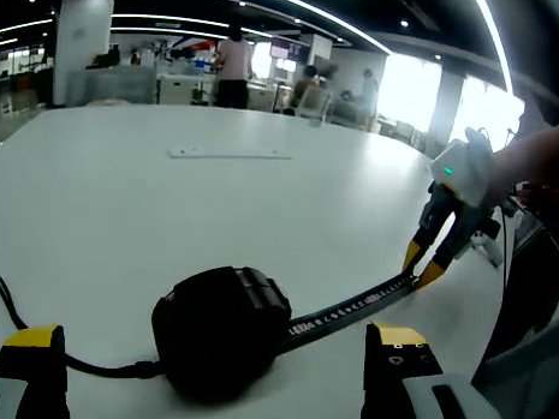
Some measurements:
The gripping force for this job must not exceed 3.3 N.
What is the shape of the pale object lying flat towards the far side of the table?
A long, thin, straight strip.

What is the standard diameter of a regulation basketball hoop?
18 inches, or about 46 cm.

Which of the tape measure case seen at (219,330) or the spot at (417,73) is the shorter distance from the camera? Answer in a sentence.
Of the two, the tape measure case seen at (219,330) and the spot at (417,73), the one nearest the camera is the tape measure case seen at (219,330).

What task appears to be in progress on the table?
Pulling out the tape of a tape measure.

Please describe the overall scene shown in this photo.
A white table in a large indoor workspace fills most of the view, with a black tape measure near the front and another gripper with yellow tips at the right holding its extended tape. A pale strip lies farther back on the table. In the background, several people are standing or sitting near desks, bright windows and long ceiling lights.

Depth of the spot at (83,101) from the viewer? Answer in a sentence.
The image puts the spot at (83,101) at a depth of 0.84 m.

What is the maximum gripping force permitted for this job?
3.3 N.

